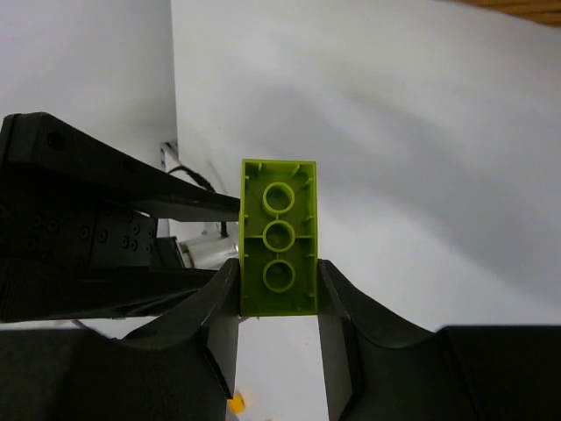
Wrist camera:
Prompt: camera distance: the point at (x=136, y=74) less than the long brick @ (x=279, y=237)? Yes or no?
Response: no

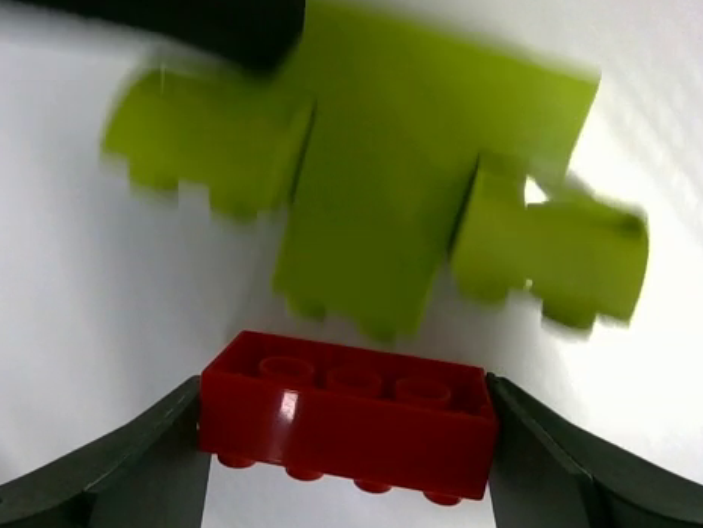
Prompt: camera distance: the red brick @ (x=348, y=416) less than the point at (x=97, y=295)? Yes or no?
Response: yes

